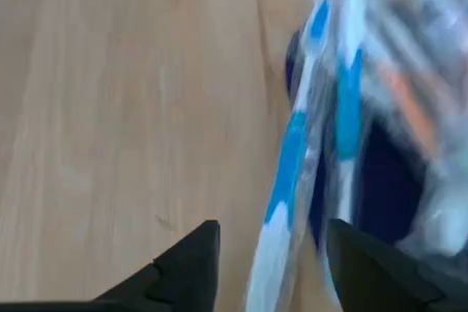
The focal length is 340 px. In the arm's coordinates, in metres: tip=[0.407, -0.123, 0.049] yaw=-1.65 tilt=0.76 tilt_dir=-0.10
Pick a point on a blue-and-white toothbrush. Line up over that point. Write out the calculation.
Blue-and-white toothbrush: pixel (270, 260)
Spot straight below the gripper: (261, 253)
Gap right in the image: about 0.004 m
Gap up in the image: about -0.003 m
Image right, in the arm's axes = (cos(yaw), sin(yaw)) = (cos(-1.65), sin(-1.65)) = (-0.079, -0.997)
Image up, in the arm's axes = (-sin(yaw), cos(yaw)) = (0.997, -0.079)
Move = gap right * image right + gap up * image up = 0.004 * (-0.079, -0.997) + (-0.003) * (0.997, -0.079) = (-0.003, -0.004) m
Goal = tip + move = (0.407, -0.123) + (-0.003, -0.004) = (0.404, -0.127) m
Length of the move = sqrt((-0.003)^2 + (-0.004)^2) = 0.005 m
Already lined up (within 0.02 m)? 0.005 < 0.02, so yes
